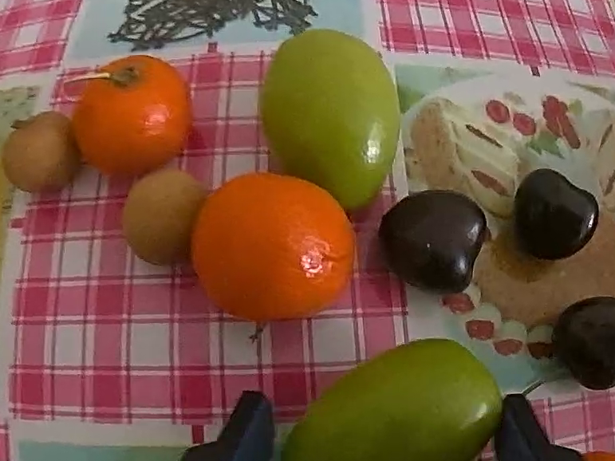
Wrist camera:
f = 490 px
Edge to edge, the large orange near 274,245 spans 4 cm.
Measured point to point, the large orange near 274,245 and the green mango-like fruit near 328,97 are 4 cm apart.
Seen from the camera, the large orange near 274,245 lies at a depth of 11 cm.
